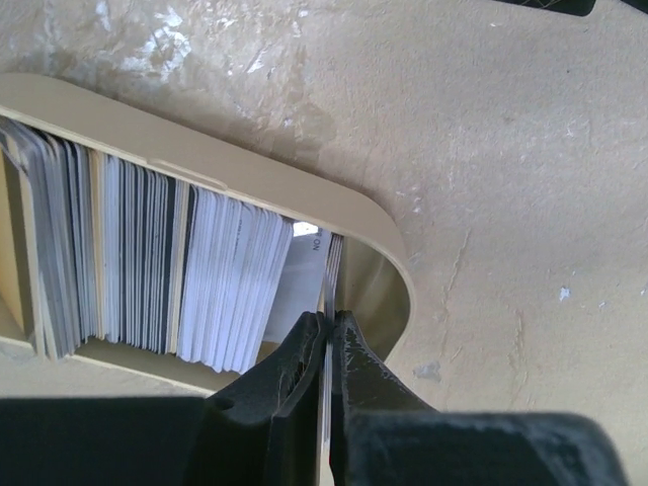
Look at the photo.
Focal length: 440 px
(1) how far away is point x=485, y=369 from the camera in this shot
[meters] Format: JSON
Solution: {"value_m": 0.241}
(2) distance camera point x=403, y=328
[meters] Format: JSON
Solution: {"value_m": 0.171}
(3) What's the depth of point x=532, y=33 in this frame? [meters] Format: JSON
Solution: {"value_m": 0.149}
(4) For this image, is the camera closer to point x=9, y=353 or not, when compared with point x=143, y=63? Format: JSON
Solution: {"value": false}
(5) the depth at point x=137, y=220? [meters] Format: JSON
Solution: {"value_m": 0.155}
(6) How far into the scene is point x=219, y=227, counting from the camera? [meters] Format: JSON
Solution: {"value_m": 0.157}
